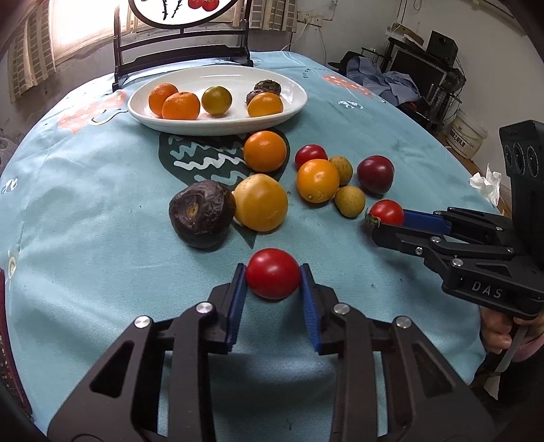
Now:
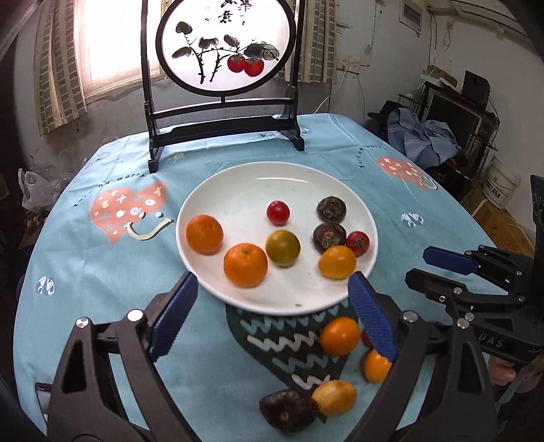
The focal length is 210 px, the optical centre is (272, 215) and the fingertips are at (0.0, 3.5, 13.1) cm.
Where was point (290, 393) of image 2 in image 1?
[204, 184]
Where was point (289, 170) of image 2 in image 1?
[232, 70]
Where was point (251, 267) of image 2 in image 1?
[183, 102]
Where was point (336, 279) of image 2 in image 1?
[261, 116]
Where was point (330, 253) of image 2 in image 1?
[257, 97]
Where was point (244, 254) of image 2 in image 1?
[179, 94]
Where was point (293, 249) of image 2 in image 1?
[225, 99]
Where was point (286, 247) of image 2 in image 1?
[219, 96]
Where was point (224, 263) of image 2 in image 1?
[162, 107]
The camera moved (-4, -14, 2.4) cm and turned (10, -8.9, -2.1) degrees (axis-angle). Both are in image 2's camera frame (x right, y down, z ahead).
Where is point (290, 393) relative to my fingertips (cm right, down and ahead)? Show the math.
Match in image 1: (204, 184)
Lens distortion: too large to triangulate
Depth by eye: about 12.0 cm
Right of the camera: about 1.4 cm
Down from the camera: about 14.0 cm
From the fingertips = (right, down, depth) - fingertips = (1.4, 14.0, 12.0) - (0.0, 3.5, 13.1) = (1.4, 10.5, -1.1) cm
Would closing now pinch that exact spot? no
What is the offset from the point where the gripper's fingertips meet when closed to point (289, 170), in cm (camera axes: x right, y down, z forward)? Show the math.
Match in image 1: (232, 70)
Lens distortion: too large to triangulate
Depth by eye: about 35.0 cm
Right of the camera: about 2.9 cm
Down from the camera: about -7.7 cm
From the fingertips = (right, down, depth) - fingertips = (2.9, -7.7, 35.0) - (0.0, 3.5, 13.1) = (2.9, -11.2, 21.9) cm
Would closing now pinch that exact spot? no
